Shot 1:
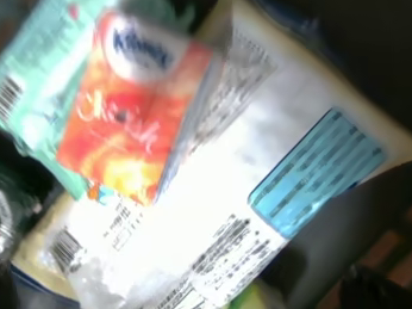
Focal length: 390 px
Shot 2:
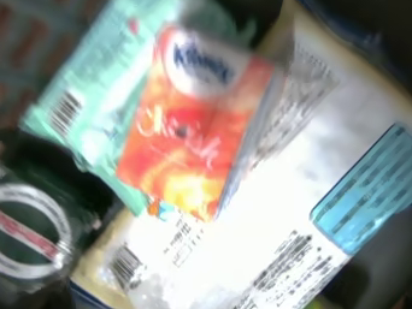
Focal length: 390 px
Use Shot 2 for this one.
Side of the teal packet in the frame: left.
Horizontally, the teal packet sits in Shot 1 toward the left.
